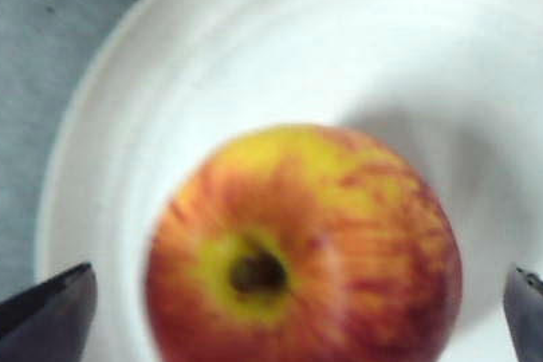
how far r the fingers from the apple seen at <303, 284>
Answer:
1.6 centimetres
